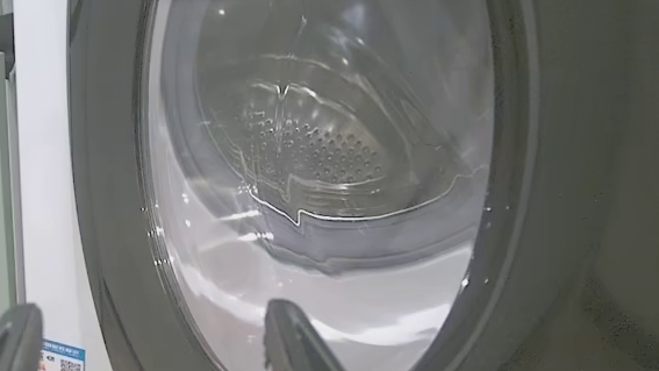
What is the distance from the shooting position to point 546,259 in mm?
142

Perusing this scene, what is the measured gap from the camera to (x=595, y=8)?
5.21 inches

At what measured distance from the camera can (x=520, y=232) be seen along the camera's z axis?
14.5 cm

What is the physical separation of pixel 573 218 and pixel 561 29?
0.039 m

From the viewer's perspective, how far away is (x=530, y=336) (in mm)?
146

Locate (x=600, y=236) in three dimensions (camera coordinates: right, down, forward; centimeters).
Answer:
(5.4, 1.1, 13.5)

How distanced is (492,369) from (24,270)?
0.548 metres

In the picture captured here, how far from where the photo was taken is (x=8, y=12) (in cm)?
45.7

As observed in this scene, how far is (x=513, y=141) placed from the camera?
0.482 feet

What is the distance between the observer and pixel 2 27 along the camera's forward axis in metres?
0.461

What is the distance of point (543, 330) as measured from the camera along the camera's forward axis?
0.144m

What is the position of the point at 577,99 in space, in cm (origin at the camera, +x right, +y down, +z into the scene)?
(4.9, -1.7, 13.6)

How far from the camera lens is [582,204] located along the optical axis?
136 mm

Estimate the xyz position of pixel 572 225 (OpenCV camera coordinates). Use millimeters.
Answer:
(50, 9, 138)
